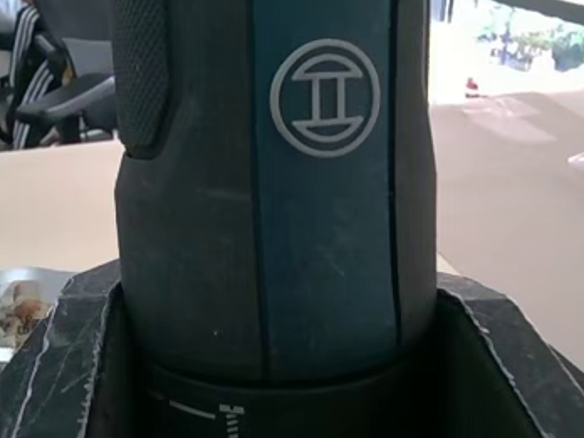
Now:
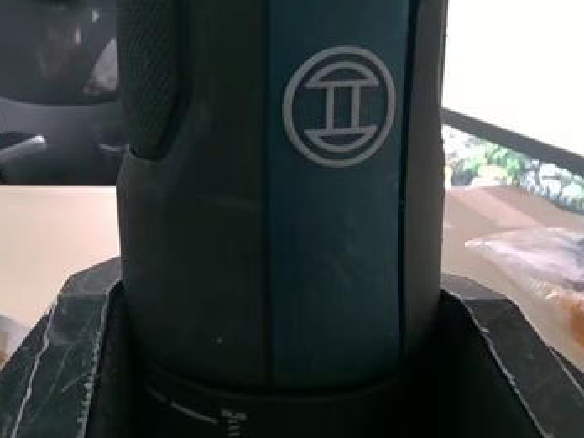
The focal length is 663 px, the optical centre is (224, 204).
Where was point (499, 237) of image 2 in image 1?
out of view
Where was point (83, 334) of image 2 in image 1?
on the gripper
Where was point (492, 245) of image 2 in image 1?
out of view
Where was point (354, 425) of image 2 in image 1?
on the gripper
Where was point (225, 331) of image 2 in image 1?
on the gripper
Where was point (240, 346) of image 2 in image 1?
on the gripper
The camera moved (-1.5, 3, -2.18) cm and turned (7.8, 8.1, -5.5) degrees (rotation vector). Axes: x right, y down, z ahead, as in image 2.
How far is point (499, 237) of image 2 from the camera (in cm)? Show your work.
In image 1: out of view, so can't triangulate
Estimated depth ≈ 62.8 cm
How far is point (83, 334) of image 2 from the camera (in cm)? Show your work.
In image 1: it moves with the camera, so can't triangulate
Estimated depth ≈ 7.0 cm
